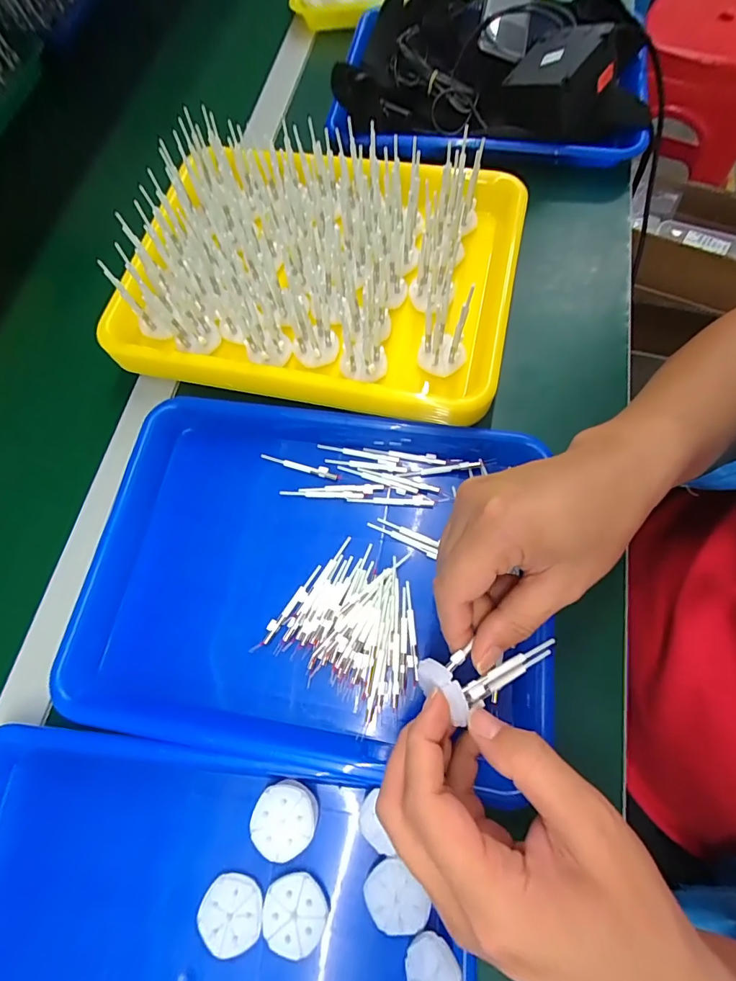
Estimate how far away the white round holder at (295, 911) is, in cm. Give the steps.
Opposite edges: (296, 871), (296, 961)
Real size ≈ 5.4 cm
Apparent size = 961 - 871 = 90 px
Focal length ≈ 440 px
Distance = focal length × real size / apparent size = 440 × 5.4 / 90 = 26.4 cm
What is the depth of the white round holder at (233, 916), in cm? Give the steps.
Opposite edges: (229, 872), (229, 960)
Real size ≈ 5.3 cm
Apparent size = 960 - 872 = 88 px
Distance = focal length × real size / apparent size = 440 × 5.3 / 88 = 26.5 cm
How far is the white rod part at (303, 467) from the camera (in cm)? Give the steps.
Opposite edges: (261, 457), (337, 476)
Real size ≈ 6.6 cm
Apparent size = √((337 - 261)² + (476 - 457)²) = 78 px
Distance = focal length × real size / apparent size = 440 × 6.6 / 78 = 37.2 cm
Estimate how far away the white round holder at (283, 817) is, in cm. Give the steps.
Opposite edges: (283, 780), (283, 864)
Real size ≈ 5.3 cm
Apparent size = 864 - 780 = 84 px
Distance = focal length × real size / apparent size = 440 × 5.3 / 84 = 27.8 cm
